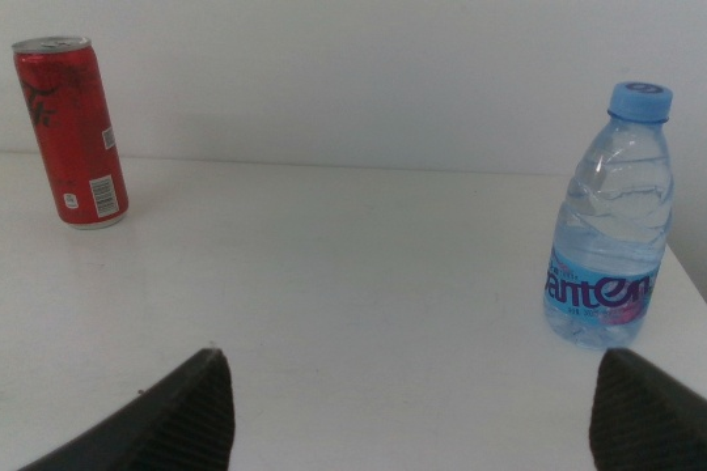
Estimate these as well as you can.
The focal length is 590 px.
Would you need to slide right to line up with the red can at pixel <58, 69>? No
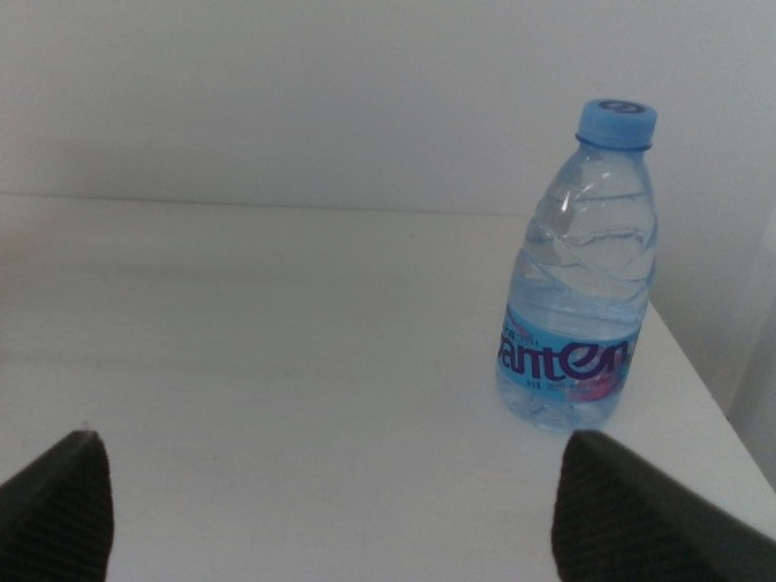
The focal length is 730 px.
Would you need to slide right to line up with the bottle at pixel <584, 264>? Yes
